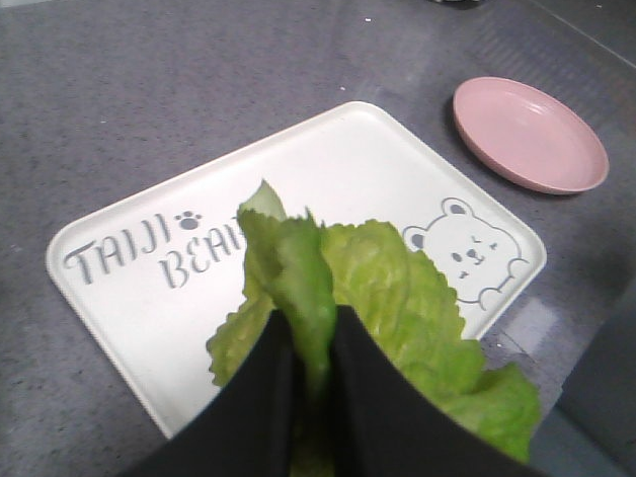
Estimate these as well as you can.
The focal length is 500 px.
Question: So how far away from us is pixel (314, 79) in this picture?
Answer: 0.593 meters

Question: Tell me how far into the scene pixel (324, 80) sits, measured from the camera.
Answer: 0.597 meters

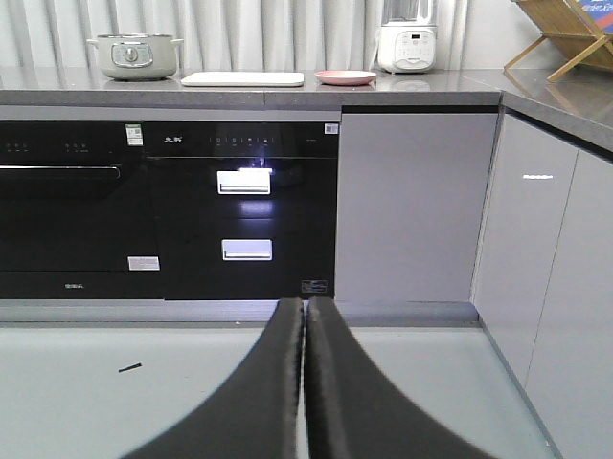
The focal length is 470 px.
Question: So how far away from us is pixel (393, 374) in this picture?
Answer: 1.445 meters

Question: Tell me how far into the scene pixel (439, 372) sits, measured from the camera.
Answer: 1.452 meters

